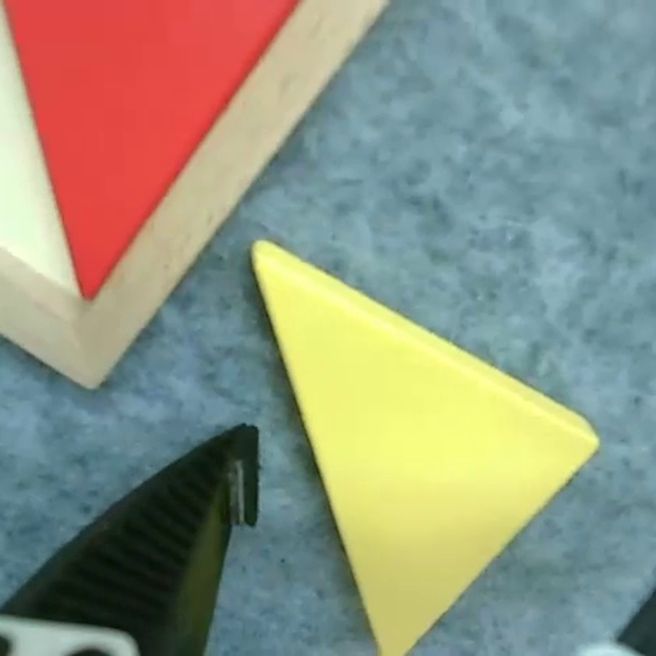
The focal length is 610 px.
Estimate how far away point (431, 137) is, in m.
0.098
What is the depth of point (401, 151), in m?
0.099
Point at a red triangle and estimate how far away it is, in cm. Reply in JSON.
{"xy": [131, 78], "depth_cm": 8.7}
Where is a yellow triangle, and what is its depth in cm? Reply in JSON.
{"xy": [440, 454], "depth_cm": 10.9}
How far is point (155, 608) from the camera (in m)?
0.080
